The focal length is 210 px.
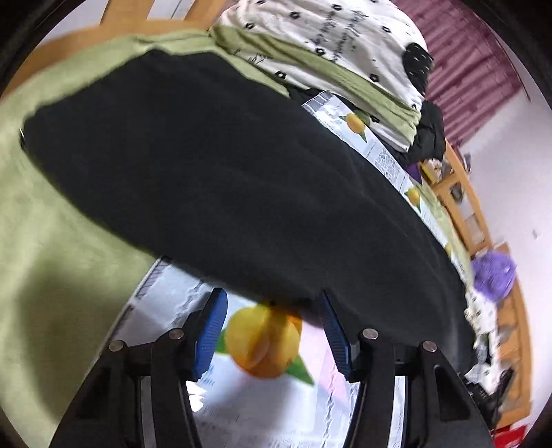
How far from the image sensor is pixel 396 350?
69mm

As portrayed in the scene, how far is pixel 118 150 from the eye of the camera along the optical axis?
0.108m

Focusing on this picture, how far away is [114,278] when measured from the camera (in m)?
0.089

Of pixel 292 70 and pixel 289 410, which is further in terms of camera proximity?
pixel 292 70

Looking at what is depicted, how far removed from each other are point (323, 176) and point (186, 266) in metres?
0.170

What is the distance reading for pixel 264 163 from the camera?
7.03 inches

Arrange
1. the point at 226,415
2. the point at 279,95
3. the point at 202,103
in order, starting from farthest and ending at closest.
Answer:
1. the point at 279,95
2. the point at 202,103
3. the point at 226,415

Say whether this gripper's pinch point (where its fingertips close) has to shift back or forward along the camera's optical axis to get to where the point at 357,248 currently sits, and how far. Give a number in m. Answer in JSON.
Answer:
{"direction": "forward", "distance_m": 0.067}

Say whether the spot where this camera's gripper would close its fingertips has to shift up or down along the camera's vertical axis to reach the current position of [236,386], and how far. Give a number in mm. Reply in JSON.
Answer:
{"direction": "down", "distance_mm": 45}

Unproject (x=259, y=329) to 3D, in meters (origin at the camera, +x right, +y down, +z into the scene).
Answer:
(-0.008, 0.055, 0.122)

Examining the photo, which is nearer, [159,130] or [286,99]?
[159,130]

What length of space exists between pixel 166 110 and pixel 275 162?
11.2 centimetres

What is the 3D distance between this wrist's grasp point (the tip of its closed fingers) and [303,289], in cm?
2.5

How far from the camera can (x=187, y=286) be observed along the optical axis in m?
0.110

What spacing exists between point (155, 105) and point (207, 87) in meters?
0.078

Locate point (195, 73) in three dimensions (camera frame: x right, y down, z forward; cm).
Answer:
(-9.1, -19.4, 18.0)

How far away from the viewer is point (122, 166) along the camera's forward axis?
0.108m

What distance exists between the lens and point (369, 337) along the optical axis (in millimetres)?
72

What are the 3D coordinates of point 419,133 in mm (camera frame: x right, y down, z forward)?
(482, -348, 512)

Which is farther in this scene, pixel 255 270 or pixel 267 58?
pixel 267 58

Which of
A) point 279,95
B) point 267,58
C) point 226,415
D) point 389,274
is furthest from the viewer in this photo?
point 267,58

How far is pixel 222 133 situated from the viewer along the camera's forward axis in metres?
0.165

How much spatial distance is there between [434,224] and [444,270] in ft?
0.550

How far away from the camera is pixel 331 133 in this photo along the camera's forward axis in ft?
1.103

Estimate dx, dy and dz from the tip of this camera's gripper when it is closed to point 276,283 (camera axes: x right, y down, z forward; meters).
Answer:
(0.003, -0.006, 0.005)

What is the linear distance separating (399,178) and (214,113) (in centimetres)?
46.6

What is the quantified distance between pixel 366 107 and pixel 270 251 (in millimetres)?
478
